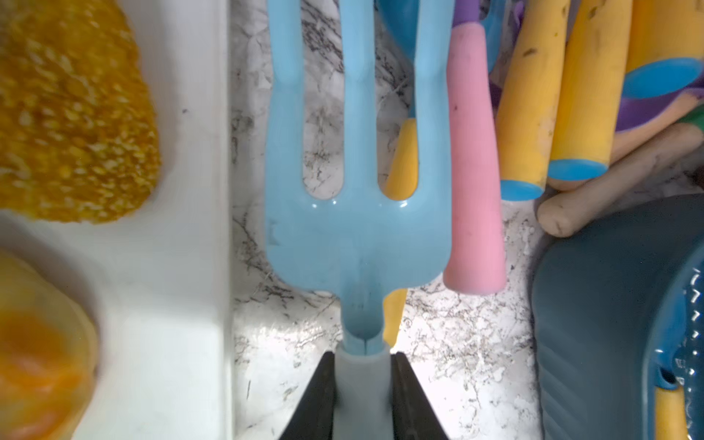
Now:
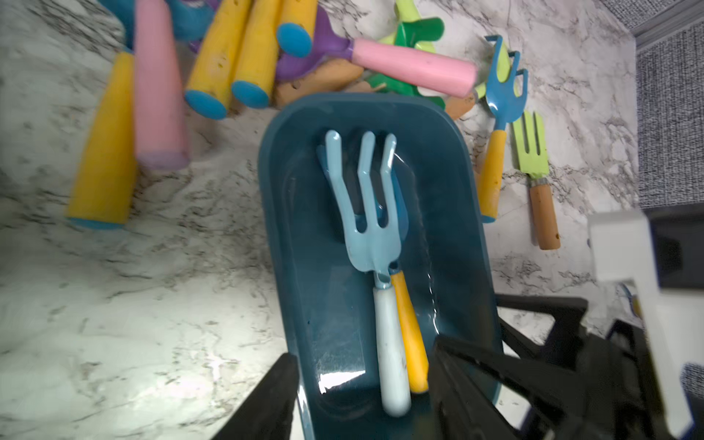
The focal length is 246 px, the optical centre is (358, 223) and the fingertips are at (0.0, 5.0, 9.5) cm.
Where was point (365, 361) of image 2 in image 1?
out of view
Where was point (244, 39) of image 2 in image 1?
[578, 79]
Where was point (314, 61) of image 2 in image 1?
[662, 105]
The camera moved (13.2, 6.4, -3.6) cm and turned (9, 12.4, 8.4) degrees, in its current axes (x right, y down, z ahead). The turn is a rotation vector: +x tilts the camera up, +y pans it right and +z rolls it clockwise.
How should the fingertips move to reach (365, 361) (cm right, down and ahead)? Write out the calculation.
In image 1: out of view, so can't triangulate
Depth ~ 20.8 cm
Right of the camera ~ 0.6 cm
Down from the camera ~ 10.9 cm
From the fingertips = (right, down, depth) - fingertips = (0.6, 10.9, 20.8) - (0.0, 5.0, 9.5) = (0.6, 5.9, 11.3) cm
Would closing now pinch that exact spot? no
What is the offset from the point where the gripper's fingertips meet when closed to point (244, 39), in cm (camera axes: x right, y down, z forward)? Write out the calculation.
In image 1: (578, 79)
Lens distortion: small
With the camera's turn undone = (578, 79) rotated by (-9, -12.4, -8.4) degrees = (470, 121)
Shift in x = 470 - 244 = 226 px
Pixels from centre = 470 - 358 = 112 px
Depth = (focal length * move right - pixels from centre * move ahead) / shift = (246 * 13.2 - 112 * (-3.6)) / 226 = (3247.2 - (-403.2)) / 226 = 3650.4 / 226 = 16.2 cm
Right of the camera ~ -7.5 cm
Down from the camera ~ -11.4 cm
From the fingertips = (right, down, depth) - fingertips = (-7.5, -11.4, 16.2) - (0.0, 5.0, 9.5) = (-7.5, -16.4, 6.7) cm
Would closing now pinch that exact spot? no
